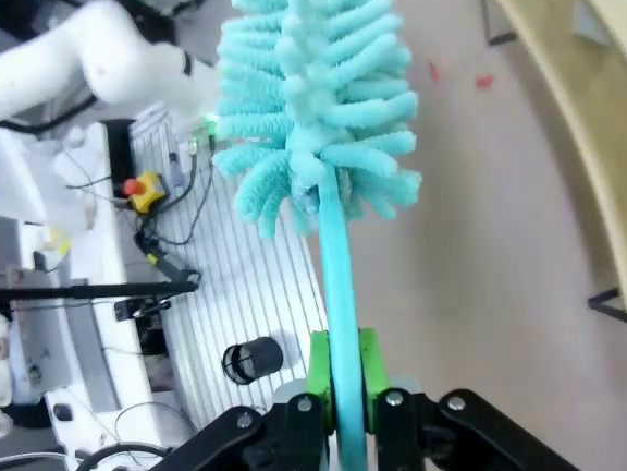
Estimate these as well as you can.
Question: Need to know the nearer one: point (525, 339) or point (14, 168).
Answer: point (525, 339)

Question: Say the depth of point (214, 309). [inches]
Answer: 32.5 inches

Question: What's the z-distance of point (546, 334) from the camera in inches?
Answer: 16.7 inches

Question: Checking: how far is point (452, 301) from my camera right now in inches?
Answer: 19.2 inches

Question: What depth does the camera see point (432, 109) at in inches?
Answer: 20.4 inches

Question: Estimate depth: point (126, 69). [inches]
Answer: 20.3 inches

